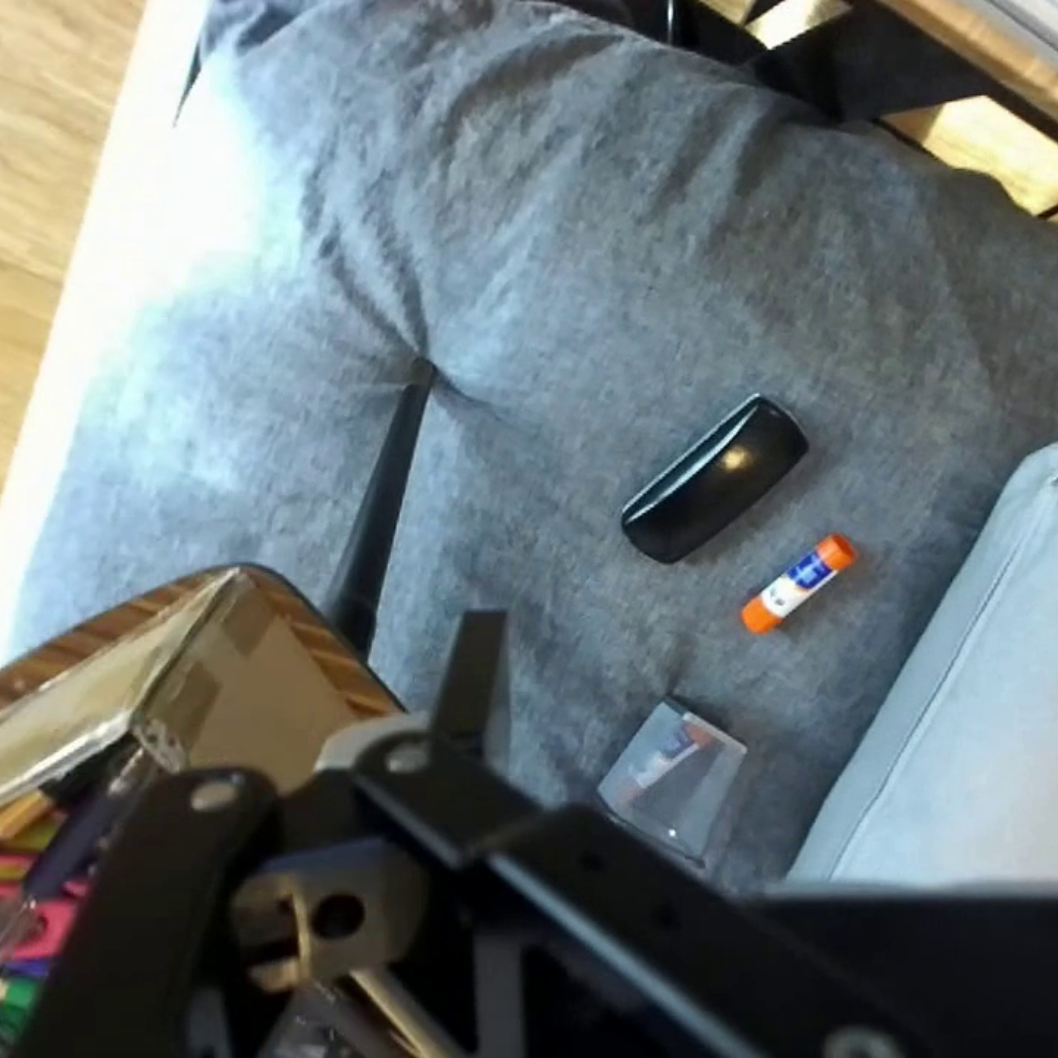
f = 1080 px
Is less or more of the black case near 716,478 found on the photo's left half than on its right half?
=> Less.
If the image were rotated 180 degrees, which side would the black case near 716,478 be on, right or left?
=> Left.
